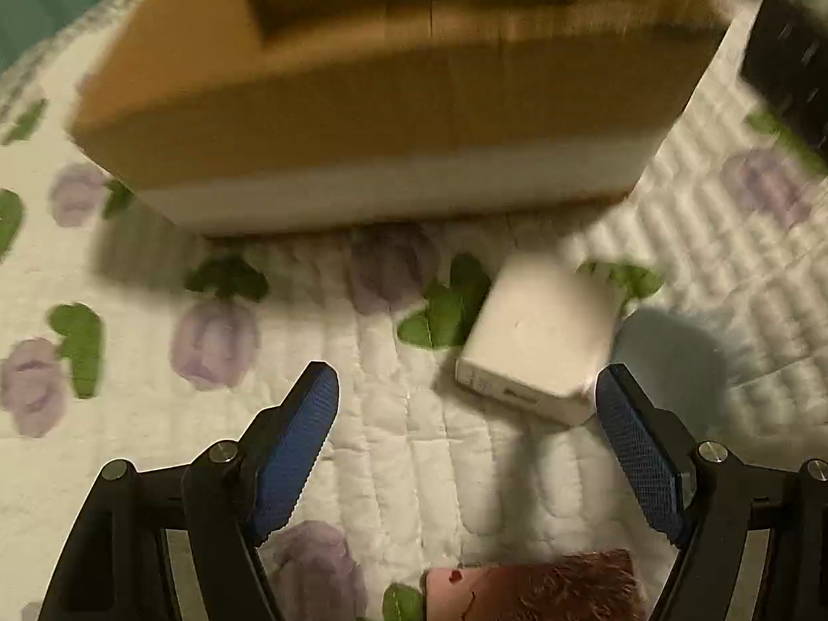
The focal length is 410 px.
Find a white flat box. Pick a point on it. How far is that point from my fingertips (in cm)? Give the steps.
Where the fingertips would meet: pixel (464, 367), depth: about 13.1 cm
White flat box: pixel (542, 345), depth: about 13.4 cm
Ahead = object depth - fingertip depth = 13.4 - 13.1 = 0.3 cm
Right of the fingertips: about 2.6 cm
Down from the fingertips: about -0.6 cm
Distance = sqrt(ahead^2 + right^2 + down^2) = sqrt(0.3^2 + 2.6^2 + (-0.6)^2) = 2.7 cm
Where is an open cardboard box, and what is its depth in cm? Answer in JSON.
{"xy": [374, 96], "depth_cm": 9.8}
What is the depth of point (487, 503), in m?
0.123
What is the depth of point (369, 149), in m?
0.118
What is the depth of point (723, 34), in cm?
8.5
